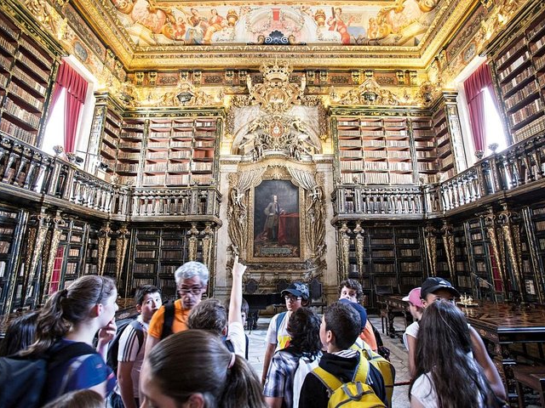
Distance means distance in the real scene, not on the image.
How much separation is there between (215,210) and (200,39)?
22.1 ft

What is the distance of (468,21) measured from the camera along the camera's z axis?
795 cm

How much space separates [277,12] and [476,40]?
21.8 ft

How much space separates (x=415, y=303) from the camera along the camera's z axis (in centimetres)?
228

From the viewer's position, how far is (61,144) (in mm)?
7513

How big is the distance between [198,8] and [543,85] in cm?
1053

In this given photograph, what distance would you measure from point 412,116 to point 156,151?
28.3 feet

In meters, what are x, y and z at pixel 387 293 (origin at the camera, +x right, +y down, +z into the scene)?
(2.85, 2.23, 6.82)

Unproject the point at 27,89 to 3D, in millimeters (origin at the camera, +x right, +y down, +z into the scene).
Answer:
(-5537, -2596, 6453)

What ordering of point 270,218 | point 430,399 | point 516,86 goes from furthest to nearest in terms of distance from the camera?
point 270,218 → point 516,86 → point 430,399

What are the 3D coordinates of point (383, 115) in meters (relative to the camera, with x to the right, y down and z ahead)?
(3.74, -2.99, 9.22)

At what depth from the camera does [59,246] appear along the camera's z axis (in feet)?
20.8

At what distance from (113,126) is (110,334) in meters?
9.30

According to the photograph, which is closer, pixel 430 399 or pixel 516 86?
pixel 430 399

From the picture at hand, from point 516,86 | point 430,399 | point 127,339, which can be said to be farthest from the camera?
point 516,86

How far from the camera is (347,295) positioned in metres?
2.85

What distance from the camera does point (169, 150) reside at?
30.5 ft

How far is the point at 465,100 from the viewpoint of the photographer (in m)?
8.40

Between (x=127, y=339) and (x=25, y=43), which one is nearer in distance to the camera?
(x=127, y=339)

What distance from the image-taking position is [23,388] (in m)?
0.91

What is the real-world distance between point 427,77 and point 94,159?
11.4 metres

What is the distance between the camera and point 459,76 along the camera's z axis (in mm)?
8332

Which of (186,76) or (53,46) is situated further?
(186,76)
